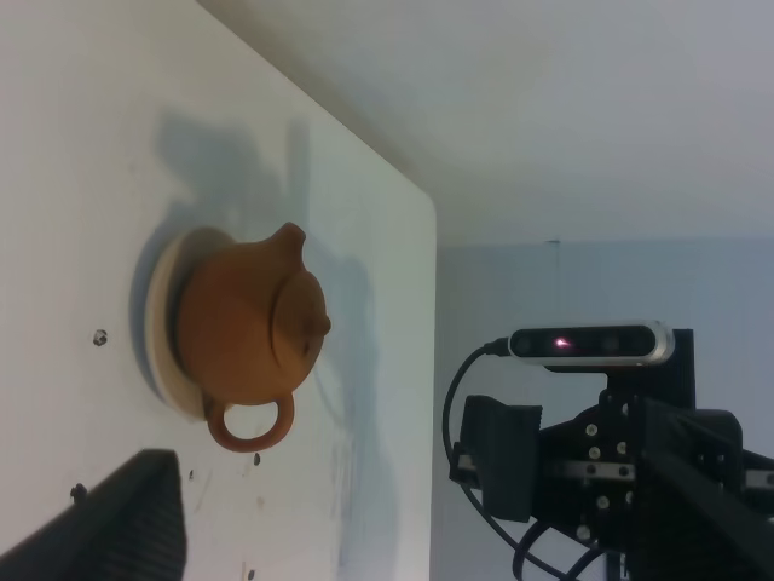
Grasp planning: width of the brown teapot @ (250,326)? (Unit: centimeters) Leave out the unit.
Answer:
7.7
What's the range from the camera to the brown teapot @ (250,326)? (Unit: centimeters) Leave out the unit.
Answer:
35.2
